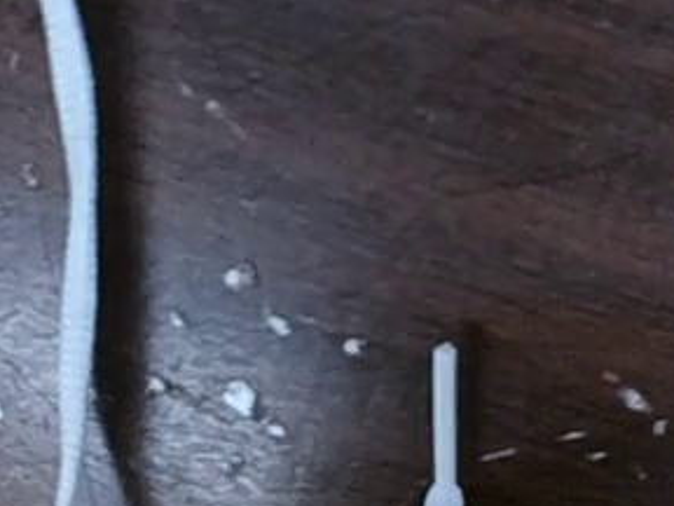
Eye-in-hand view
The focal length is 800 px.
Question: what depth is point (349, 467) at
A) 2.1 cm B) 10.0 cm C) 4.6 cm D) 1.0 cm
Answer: B

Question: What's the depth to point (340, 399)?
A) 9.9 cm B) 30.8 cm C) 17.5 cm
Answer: A

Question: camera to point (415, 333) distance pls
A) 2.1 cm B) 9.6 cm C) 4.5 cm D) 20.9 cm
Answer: B

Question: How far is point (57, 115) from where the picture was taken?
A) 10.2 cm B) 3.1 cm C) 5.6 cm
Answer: A

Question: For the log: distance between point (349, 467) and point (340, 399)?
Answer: 0.9 cm

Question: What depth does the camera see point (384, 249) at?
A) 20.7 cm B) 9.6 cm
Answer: B

